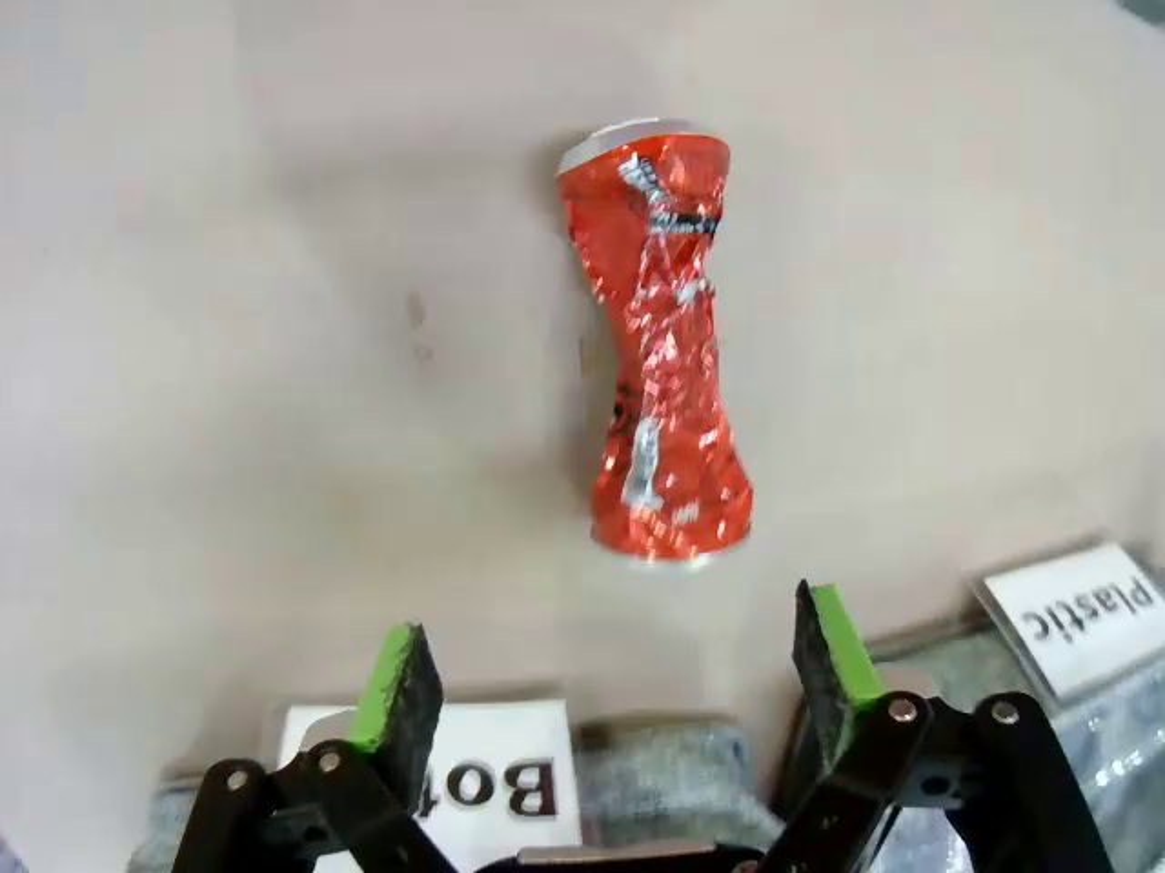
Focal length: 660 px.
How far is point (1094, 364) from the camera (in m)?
0.27
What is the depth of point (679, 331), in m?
0.18
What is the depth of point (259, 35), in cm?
17.1
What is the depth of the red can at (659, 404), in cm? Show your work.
Physical size: about 12.6 cm
Edge pixels: (640, 121), (670, 560)
Apparent size = sqrt((670 - 640)^2 + (560 - 121)^2) = 440 px
Distance from the camera = focal length * physical size / apparent size = 660 * 12.6 / 440 = 18.9 cm
